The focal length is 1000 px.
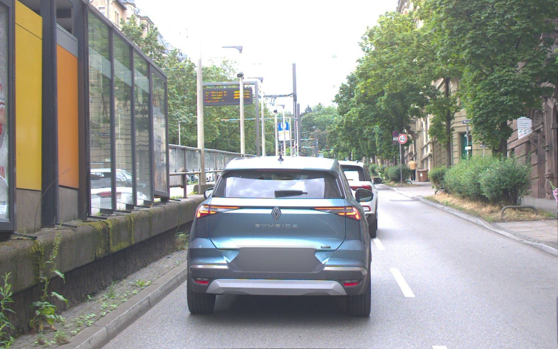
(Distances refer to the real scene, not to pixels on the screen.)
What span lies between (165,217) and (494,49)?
14.3 m

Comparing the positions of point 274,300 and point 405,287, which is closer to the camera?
point 274,300

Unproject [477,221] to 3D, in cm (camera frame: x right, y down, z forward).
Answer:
(528, 133, 2627)

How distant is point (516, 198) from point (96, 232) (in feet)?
55.6

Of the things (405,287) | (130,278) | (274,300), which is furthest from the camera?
(405,287)

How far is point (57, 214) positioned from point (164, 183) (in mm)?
5057

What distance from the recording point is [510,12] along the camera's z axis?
24497 mm

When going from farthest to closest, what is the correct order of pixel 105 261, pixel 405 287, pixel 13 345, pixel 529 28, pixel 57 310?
pixel 529 28 → pixel 405 287 → pixel 105 261 → pixel 57 310 → pixel 13 345

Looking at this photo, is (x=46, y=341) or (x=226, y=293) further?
(x=226, y=293)

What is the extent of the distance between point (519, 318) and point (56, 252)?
181 inches

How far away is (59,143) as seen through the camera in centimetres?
925

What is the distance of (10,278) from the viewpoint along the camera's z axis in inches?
274

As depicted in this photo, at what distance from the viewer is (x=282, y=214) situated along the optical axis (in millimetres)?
8523

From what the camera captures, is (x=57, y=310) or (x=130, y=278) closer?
(x=57, y=310)

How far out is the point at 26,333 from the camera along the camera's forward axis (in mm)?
7485

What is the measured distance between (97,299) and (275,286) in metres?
2.04

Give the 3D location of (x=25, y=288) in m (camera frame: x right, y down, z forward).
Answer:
(-1.85, 0.86, 7.31)

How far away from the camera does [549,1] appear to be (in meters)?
24.9

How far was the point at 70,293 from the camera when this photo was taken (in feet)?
28.9

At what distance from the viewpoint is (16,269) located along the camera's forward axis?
7.09 meters

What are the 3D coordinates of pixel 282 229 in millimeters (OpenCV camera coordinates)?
(46, 495, 8548)

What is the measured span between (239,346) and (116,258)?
8.39 ft

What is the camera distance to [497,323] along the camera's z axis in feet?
31.7
